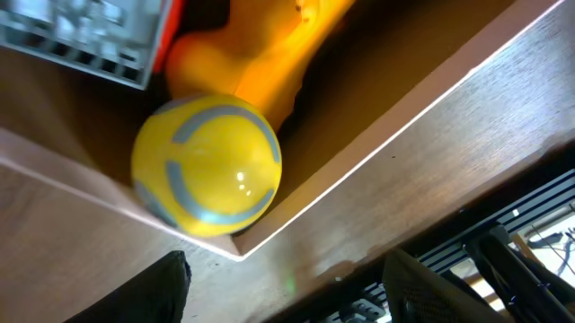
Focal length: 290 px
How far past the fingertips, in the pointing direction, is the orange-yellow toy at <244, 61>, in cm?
6.1 cm
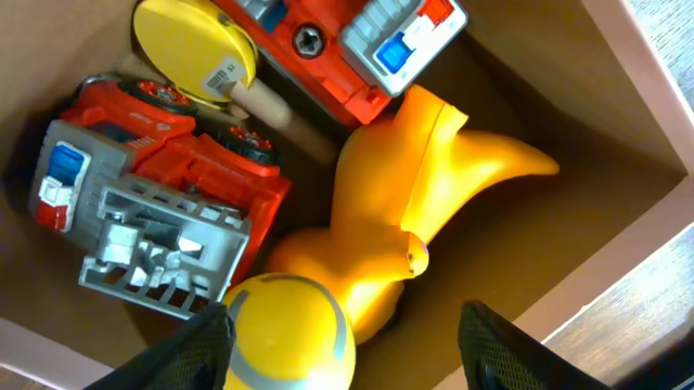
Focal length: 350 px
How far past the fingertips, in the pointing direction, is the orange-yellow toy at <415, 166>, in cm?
5.9 cm
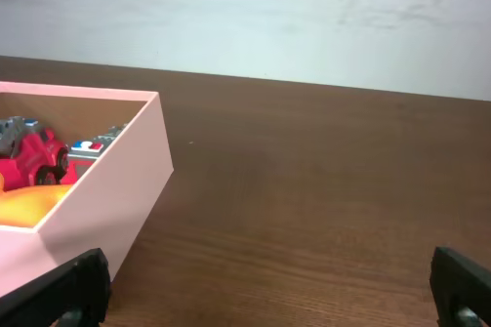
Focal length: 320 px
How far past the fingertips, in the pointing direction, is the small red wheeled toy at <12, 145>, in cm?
19.9 cm
